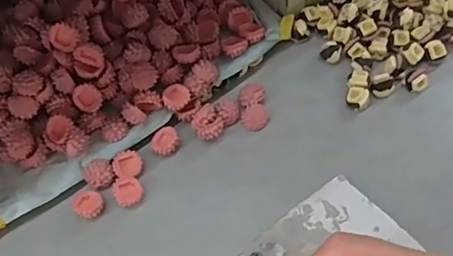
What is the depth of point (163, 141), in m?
0.340
